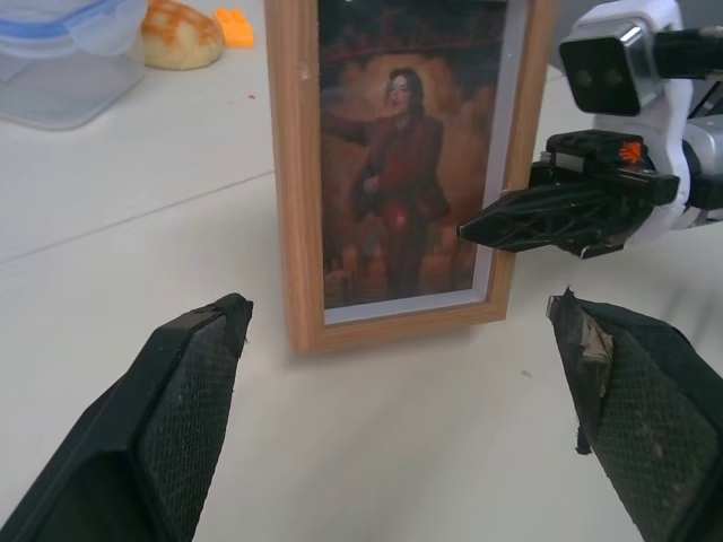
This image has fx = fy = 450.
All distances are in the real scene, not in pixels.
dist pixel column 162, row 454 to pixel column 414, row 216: 15.3 cm.
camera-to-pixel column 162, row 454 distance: 6.2 cm.
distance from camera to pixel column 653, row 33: 18.0 cm.
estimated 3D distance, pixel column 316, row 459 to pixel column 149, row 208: 18.4 cm.
